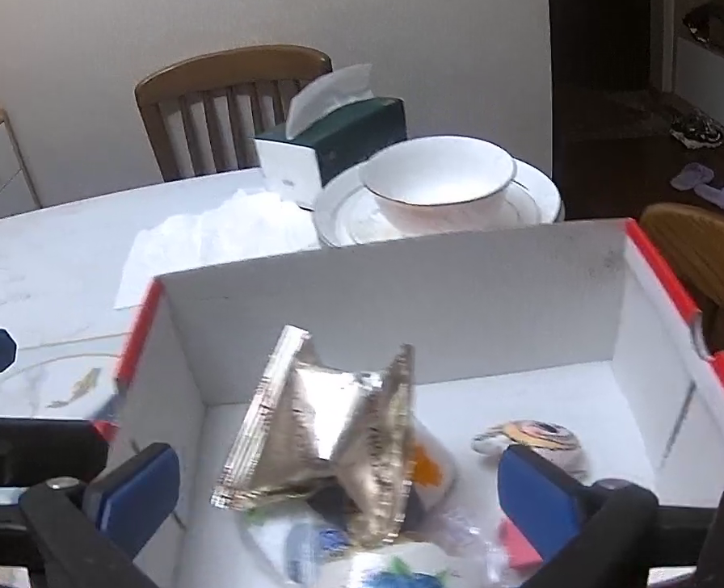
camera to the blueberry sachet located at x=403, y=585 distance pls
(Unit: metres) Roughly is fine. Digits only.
0.22

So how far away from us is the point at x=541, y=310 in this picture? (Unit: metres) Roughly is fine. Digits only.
0.35

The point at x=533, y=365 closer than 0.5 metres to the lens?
yes

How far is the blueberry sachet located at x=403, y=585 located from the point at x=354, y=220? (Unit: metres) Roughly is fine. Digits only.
0.33

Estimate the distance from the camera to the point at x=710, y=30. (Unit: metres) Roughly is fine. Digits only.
2.23

